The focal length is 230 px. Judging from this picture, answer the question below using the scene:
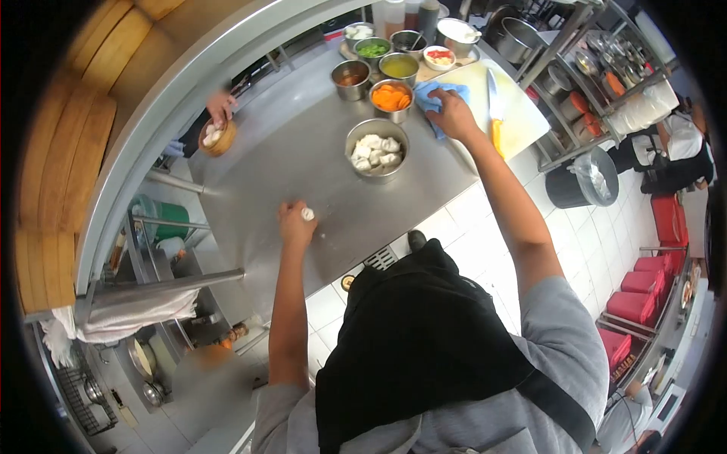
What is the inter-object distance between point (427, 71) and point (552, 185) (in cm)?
136.6

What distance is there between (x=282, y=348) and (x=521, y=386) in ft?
1.238

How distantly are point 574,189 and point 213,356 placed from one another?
270.5cm

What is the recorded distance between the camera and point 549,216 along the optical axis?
1289 millimetres

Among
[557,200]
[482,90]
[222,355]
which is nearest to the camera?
[482,90]

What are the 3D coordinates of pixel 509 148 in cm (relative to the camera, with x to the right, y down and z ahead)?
(40.8, -26.3, 54.6)

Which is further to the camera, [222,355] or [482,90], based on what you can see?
[222,355]

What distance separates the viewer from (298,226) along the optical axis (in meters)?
0.524

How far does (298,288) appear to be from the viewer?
1.557 ft

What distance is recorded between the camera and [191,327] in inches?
40.87

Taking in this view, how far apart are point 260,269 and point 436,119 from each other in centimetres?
60.8

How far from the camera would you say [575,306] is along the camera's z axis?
0.192m

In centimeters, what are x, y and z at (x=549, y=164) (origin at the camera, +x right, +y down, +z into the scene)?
(122.2, -50.7, 115.3)

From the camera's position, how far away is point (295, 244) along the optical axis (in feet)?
1.651

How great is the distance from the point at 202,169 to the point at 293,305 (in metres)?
0.610

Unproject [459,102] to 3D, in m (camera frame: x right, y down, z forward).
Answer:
(0.184, -0.278, 0.385)

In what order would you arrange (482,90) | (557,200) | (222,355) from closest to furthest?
(482,90) → (222,355) → (557,200)

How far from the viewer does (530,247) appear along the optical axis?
0.965 feet

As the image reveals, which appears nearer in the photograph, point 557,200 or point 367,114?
point 367,114

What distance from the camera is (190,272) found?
3.572 ft

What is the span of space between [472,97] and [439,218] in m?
0.886

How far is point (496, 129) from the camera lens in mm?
549

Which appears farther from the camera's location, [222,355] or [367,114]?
[222,355]
